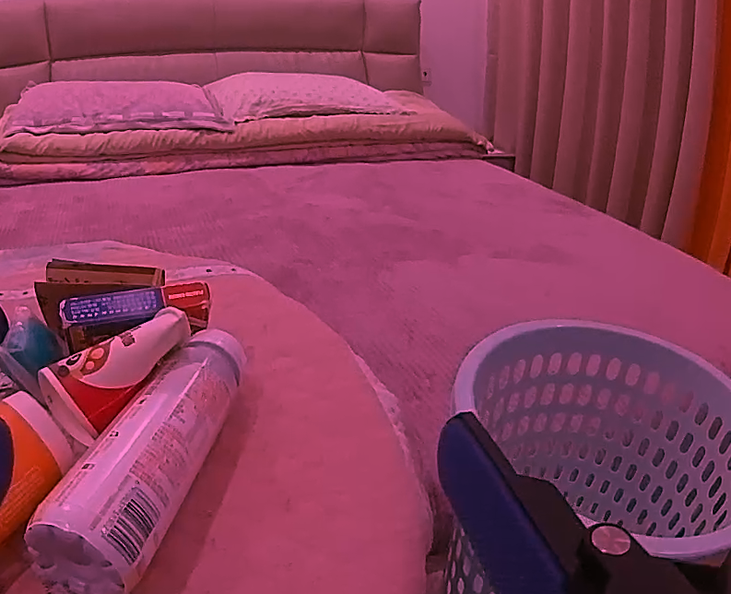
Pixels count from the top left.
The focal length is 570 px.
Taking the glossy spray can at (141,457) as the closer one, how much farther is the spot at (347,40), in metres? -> 2.035 m
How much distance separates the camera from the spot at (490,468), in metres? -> 0.098 m
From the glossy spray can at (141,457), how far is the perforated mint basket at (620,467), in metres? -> 0.463 m
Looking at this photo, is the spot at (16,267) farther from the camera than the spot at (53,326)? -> yes
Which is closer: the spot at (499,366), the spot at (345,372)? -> the spot at (345,372)
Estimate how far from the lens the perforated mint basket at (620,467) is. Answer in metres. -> 0.504 m
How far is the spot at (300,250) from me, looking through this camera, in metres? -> 1.065 m
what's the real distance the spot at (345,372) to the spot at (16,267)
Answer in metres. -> 0.329 m
